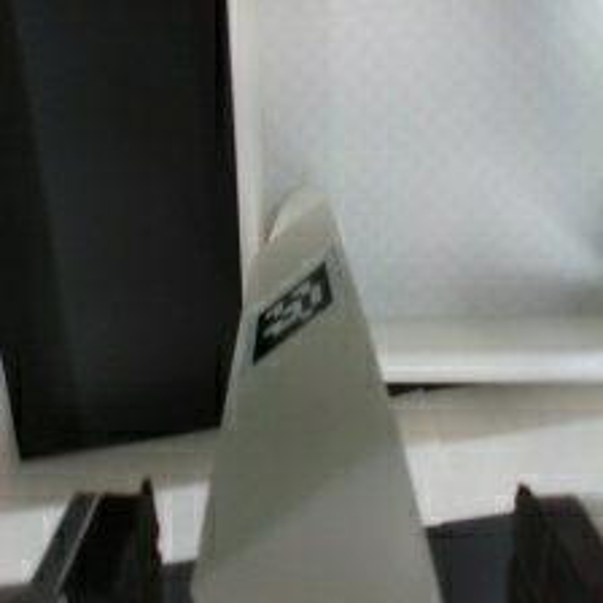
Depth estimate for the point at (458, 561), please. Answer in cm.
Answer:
Roughly 22 cm from the viewpoint.
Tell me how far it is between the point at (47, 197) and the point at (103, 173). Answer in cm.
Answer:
It's about 3 cm.
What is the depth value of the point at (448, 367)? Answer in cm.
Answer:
Its depth is about 19 cm.
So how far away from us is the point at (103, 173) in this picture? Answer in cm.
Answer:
Looks like 19 cm.
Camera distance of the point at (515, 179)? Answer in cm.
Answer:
19 cm from the camera.
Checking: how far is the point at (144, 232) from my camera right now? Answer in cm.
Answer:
I'd say 20 cm.
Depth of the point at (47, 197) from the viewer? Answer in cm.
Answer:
20 cm, roughly.
